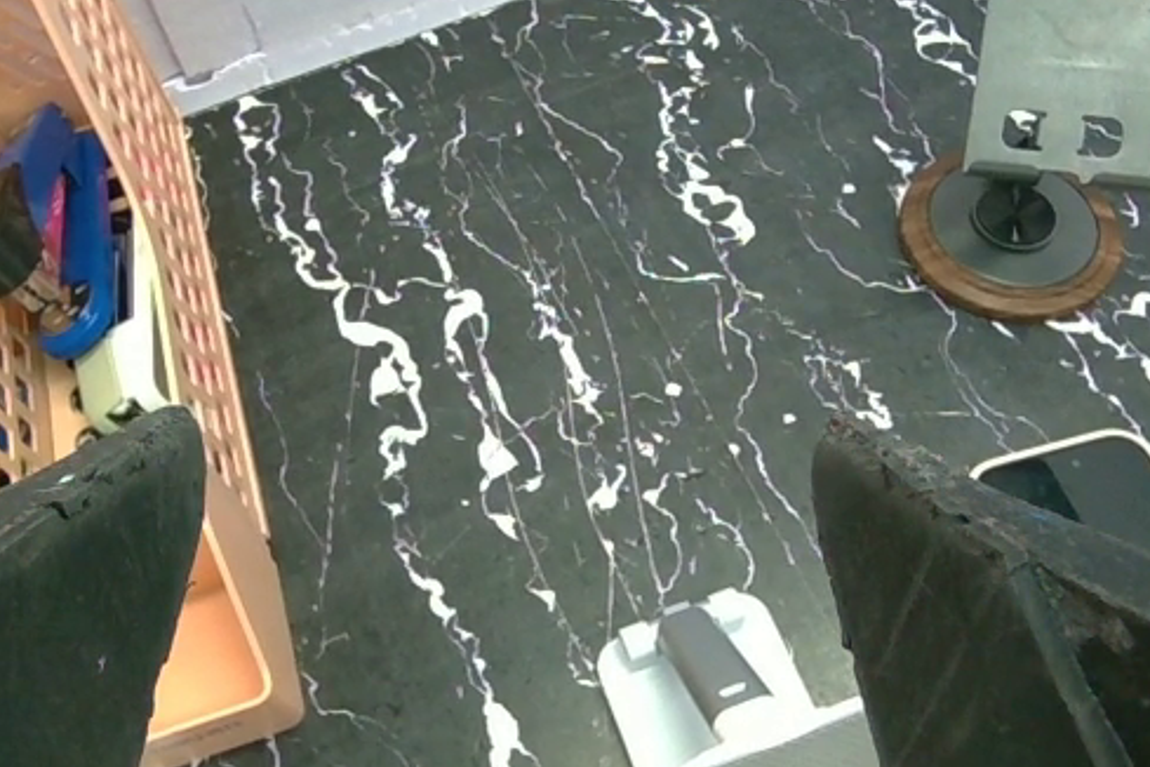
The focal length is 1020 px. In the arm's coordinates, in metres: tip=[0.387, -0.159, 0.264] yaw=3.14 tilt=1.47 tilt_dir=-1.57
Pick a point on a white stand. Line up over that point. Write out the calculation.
White stand: pixel (744, 728)
Going straight down, the gripper lands at: (570, 757)
Offset right in the image ≈ 0.051 m
Offset up in the image ≈ -0.007 m (measured in the arm's xy plane; from this camera angle, the point appears above the landing spot)
Image right, in the arm's axes = (cos(yaw), sin(yaw)) = (cos(3.14), sin(3.14)) = (-1.000, 0.002)
Image up, in the arm's axes = (-sin(yaw), cos(yaw)) = (-0.002, -1.000)
Move = offset right × image right + offset up × image up = 0.051 × (-1.000, 0.002) + (-0.007) × (-0.002, -1.000) = (-0.051, 0.007) m
Goal = tip + move = (0.387, -0.159) + (-0.051, 0.007) = (0.336, -0.152) m
Distance to move = √((-0.051)² + 0.007²) = 0.051 m
Already lined up (within 0.02 m)? 0.051 ≥ 0.02, so no
